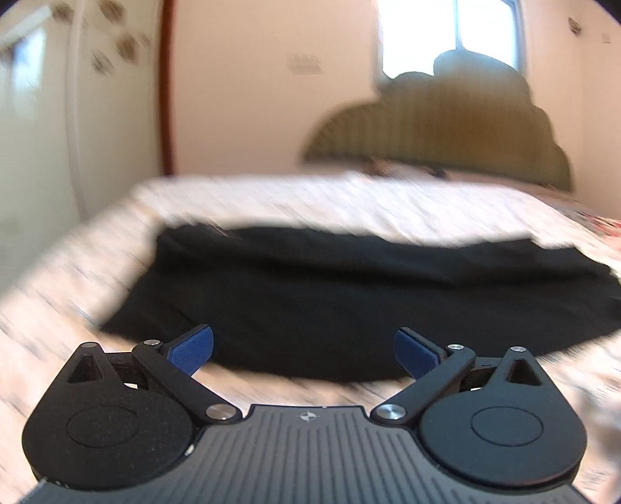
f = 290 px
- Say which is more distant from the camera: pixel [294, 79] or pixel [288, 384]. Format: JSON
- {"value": "pixel [294, 79]"}
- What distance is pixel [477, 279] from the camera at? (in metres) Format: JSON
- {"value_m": 0.30}
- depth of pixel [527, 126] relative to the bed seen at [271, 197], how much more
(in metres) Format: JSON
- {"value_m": 0.73}
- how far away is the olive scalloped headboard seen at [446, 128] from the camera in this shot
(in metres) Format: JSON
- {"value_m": 1.38}
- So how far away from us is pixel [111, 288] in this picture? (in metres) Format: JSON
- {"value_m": 0.28}
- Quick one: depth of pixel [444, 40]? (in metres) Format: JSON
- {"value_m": 1.21}
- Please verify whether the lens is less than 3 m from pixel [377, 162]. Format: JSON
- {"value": true}
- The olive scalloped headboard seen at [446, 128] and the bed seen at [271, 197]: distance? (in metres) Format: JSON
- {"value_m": 1.33}
